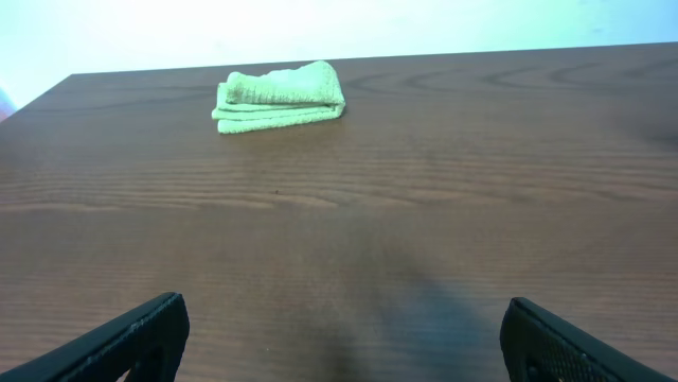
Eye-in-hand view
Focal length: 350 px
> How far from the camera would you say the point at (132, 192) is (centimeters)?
approx. 36.0 centimeters
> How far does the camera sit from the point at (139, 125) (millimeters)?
approx. 464 millimeters
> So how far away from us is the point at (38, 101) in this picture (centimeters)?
approx. 54.8 centimeters
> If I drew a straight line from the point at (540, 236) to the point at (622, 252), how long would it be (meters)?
approx. 0.058 meters
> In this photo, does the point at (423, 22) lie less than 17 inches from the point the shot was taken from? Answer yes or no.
no
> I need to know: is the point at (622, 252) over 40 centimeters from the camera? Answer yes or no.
no
